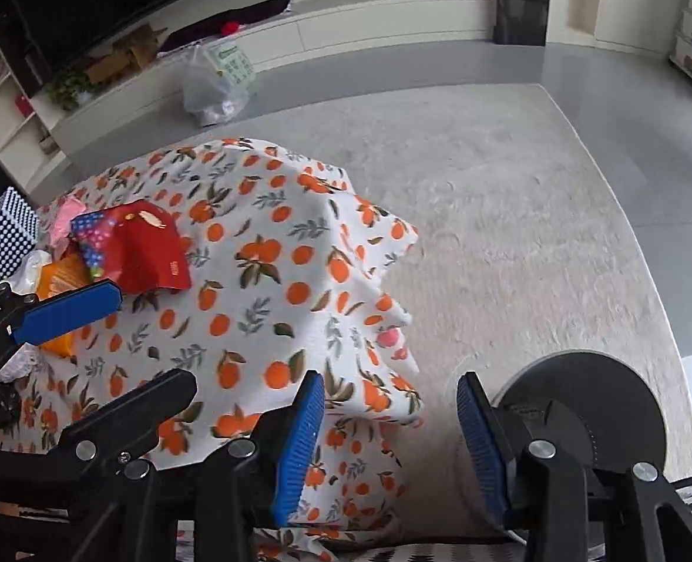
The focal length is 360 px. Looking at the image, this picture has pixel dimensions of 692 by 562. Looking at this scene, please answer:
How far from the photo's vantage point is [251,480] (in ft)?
0.23

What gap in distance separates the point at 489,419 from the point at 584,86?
1538 mm

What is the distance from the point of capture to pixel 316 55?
4.863 ft

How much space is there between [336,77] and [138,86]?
1.14 m

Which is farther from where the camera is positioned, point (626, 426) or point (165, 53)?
point (165, 53)

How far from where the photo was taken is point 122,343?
0.32 m

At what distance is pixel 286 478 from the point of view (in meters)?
0.07

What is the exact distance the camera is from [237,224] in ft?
1.17

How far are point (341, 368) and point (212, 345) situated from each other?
11.0 centimetres

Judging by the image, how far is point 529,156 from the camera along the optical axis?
860 mm

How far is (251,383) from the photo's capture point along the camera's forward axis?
0.26 m

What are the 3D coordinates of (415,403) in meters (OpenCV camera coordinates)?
(0.073, 0.133, 0.370)

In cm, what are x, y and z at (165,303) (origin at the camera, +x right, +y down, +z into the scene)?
(-18.0, 2.1, 32.6)

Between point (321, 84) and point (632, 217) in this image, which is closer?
point (632, 217)

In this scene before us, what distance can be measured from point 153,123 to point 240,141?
1.49 m

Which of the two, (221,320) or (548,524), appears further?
(221,320)

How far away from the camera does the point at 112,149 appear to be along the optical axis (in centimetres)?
155.8

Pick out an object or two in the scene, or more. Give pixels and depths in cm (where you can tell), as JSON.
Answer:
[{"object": "black-and-white dotted box", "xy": [0, 241]}, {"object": "filled plastic bag", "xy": [214, 84], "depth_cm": 122.9}]
